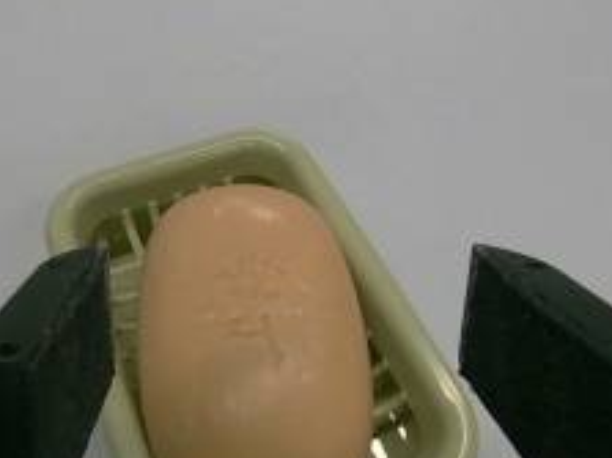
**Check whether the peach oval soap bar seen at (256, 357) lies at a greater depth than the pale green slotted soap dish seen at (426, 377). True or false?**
False

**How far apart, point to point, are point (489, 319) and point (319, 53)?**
194 mm

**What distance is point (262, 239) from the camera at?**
147 mm

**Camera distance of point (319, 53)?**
264 mm

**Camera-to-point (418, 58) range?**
270 mm

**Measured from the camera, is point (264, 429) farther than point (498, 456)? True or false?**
False

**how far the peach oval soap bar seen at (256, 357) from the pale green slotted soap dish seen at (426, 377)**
48 mm

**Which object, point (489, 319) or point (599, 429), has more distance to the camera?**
Point (489, 319)

